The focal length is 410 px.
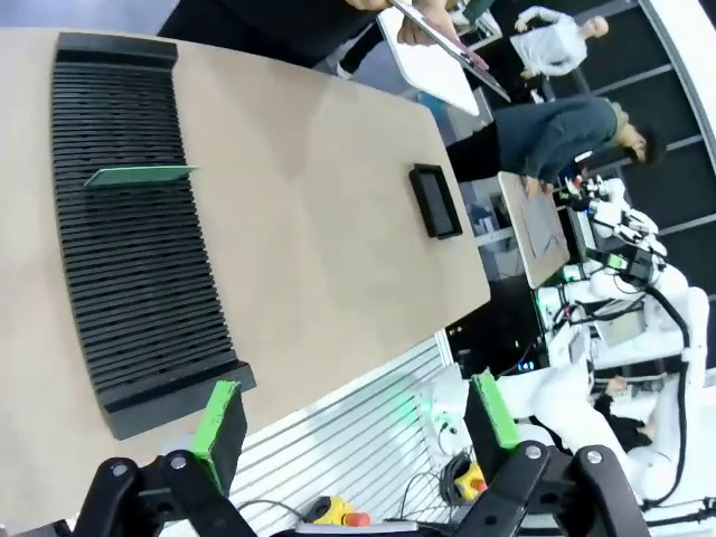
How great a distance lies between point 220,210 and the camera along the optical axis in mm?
535

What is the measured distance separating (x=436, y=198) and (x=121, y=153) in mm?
763

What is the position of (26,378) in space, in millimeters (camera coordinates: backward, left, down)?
(-290, 321, 101)

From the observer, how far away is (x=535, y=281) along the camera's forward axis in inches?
75.73

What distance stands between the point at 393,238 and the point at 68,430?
670 mm

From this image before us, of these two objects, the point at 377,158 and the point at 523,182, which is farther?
the point at 523,182

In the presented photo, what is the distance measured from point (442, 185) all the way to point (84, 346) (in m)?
0.895

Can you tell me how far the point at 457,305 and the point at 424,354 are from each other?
0.185 meters

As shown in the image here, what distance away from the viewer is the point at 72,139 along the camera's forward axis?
1.198ft

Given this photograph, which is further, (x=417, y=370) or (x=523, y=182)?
(x=523, y=182)

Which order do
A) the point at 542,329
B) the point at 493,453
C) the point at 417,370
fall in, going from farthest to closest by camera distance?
the point at 542,329 > the point at 417,370 > the point at 493,453

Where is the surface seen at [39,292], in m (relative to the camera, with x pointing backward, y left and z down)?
(-0.321, 0.320, 0.018)

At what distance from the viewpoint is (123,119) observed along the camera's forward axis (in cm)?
42.0

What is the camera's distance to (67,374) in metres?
0.326

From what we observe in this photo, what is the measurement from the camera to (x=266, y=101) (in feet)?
2.129

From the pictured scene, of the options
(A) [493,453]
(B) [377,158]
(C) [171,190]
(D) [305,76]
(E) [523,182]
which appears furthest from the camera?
(E) [523,182]

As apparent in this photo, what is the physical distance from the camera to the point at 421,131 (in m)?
1.053

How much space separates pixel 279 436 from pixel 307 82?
2.224 ft

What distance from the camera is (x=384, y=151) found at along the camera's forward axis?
89.0 centimetres

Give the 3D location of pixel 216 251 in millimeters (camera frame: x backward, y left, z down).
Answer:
(-516, 187, -31)

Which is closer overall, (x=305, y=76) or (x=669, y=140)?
(x=305, y=76)

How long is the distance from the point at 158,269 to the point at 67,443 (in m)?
0.220

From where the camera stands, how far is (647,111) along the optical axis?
330.4 cm
